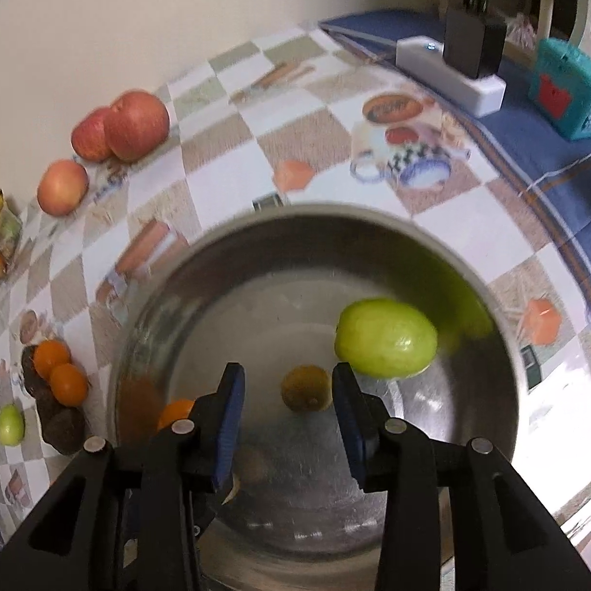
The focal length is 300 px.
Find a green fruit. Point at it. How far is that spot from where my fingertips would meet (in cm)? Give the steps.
Where the fingertips would meet: at (288, 377), depth ≈ 12.9 cm
Green fruit: at (382, 337), depth ≈ 12.4 cm
Ahead = object depth - fingertip depth = 12.4 - 12.9 = -0.5 cm
Right of the fingertips ≈ 4.1 cm
Down from the fingertips ≈ -1.8 cm
Total distance = sqrt(ahead^2 + right^2 + down^2) = sqrt((-0.5)^2 + 4.1^2 + (-1.8)^2) = 4.5 cm
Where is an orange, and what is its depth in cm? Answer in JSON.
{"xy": [68, 382], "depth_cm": 17.9}
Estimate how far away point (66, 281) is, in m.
0.243
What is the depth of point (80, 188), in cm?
27.6
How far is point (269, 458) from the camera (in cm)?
15.2
